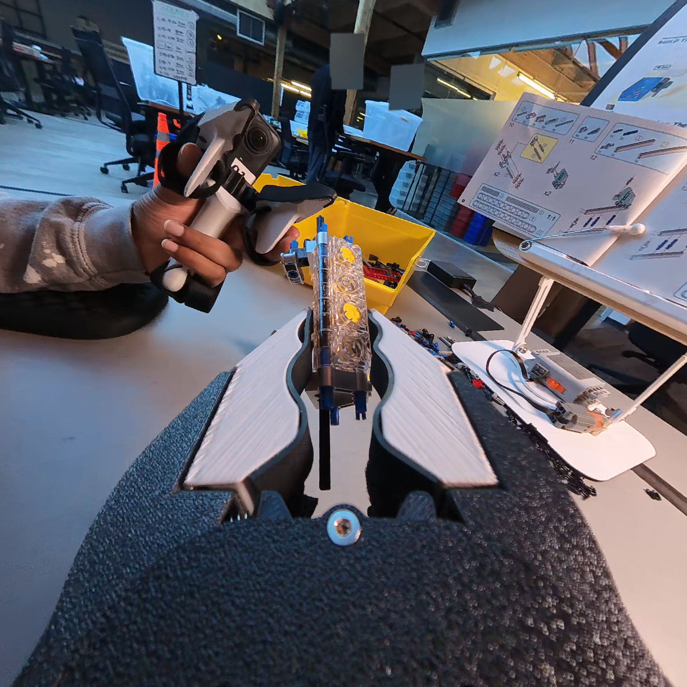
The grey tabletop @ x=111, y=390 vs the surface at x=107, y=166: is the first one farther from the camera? no
